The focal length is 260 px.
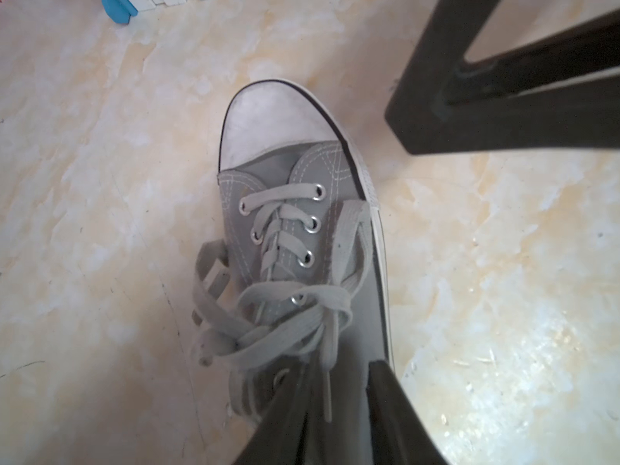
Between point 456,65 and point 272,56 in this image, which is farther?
point 272,56

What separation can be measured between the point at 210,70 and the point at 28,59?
0.662 ft

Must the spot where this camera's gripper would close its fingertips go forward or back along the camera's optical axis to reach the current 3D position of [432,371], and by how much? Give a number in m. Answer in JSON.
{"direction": "forward", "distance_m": 0.041}

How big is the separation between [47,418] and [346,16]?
0.337m

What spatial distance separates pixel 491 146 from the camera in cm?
6.2

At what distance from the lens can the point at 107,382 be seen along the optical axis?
188mm

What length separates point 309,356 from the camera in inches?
3.81

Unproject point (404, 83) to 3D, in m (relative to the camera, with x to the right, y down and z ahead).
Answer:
(0.025, -0.037, 0.065)

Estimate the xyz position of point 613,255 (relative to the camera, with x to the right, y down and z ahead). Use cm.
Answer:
(16.1, 1.1, 12.2)

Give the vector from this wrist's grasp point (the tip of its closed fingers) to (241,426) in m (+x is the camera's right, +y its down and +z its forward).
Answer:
(-0.049, 0.057, 0.064)

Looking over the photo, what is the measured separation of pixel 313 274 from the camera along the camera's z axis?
11.6 centimetres

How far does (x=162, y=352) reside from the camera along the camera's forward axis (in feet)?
0.597

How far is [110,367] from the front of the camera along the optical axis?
190 mm

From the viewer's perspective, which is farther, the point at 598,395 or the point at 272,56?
the point at 272,56

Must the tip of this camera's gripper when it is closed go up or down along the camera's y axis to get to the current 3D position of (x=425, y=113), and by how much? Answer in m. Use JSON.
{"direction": "up", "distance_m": 0.080}

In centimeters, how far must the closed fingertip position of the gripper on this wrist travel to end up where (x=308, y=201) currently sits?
7.2

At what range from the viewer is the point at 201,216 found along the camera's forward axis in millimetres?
194

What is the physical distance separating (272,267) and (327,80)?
140 mm

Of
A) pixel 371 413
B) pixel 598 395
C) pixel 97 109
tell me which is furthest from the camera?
pixel 97 109

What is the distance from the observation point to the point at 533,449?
4.64 inches

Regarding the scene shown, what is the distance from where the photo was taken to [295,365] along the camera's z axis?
9.4cm

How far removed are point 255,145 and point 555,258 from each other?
0.172 m

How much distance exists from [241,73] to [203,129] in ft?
0.167

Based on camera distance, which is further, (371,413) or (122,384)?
(122,384)

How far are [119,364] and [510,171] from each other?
0.275m

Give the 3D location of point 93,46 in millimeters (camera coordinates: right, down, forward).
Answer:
(-196, -159, 258)

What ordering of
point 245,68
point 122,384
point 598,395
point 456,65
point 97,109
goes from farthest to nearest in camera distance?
point 97,109
point 245,68
point 122,384
point 598,395
point 456,65
